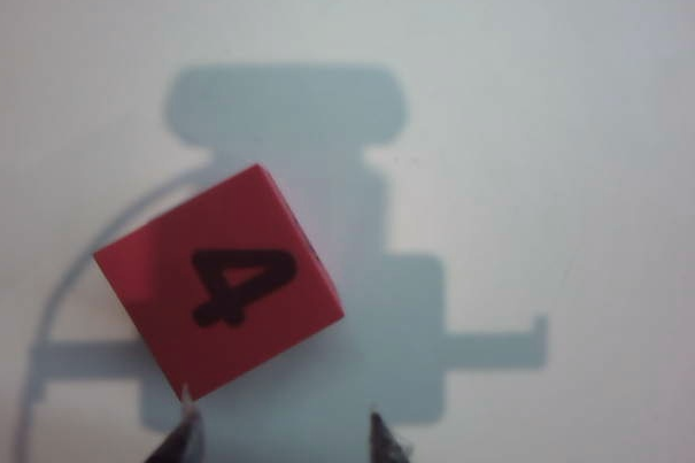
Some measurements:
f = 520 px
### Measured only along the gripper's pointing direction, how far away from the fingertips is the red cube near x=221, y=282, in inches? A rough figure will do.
2

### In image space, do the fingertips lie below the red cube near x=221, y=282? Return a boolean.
True

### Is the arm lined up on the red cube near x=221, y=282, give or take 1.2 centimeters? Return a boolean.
False

